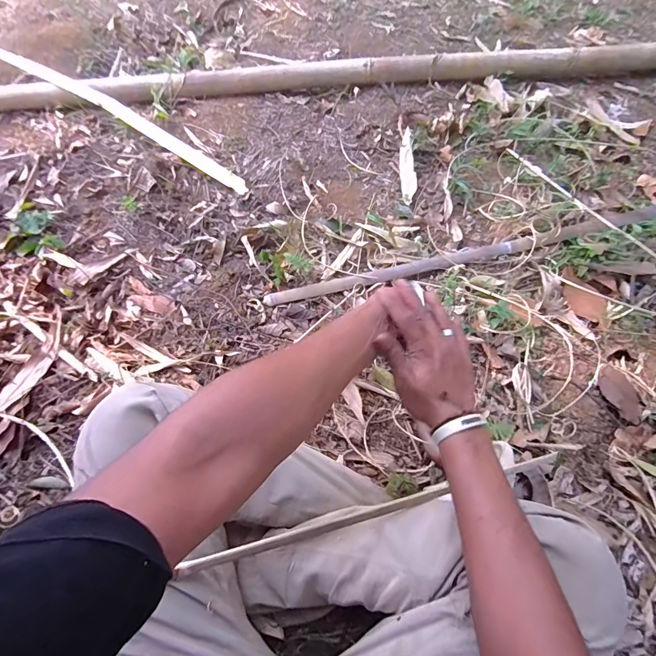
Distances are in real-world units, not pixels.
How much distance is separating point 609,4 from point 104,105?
1.85m

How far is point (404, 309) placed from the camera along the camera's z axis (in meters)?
0.43

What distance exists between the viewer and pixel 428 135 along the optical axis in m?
1.03

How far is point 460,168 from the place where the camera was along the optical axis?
0.99 metres

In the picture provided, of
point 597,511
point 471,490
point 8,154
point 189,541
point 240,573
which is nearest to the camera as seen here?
point 189,541

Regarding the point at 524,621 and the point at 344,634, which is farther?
the point at 344,634

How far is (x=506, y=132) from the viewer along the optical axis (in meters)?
1.05

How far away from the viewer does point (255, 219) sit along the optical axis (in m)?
0.93

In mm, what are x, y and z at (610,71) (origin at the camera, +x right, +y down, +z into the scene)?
(891, -806, 1206)

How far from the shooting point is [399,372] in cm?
41.0

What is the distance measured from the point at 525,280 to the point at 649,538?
0.48 meters

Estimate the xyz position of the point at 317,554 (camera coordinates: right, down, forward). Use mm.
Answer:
(-13, 284, 479)

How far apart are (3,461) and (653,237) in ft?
4.43

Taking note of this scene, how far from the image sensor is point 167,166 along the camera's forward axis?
3.301ft

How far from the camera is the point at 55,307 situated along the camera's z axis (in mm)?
798

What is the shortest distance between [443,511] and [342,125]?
40.40 inches

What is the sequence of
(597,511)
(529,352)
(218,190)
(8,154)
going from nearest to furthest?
1. (597,511)
2. (529,352)
3. (218,190)
4. (8,154)

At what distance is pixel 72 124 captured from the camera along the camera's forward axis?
1.13 m

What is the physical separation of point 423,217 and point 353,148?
0.30m

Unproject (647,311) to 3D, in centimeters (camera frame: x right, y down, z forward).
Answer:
(61.1, -3.1, 73.2)

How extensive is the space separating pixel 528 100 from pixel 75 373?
130.6 centimetres

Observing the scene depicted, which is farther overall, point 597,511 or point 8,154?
point 8,154
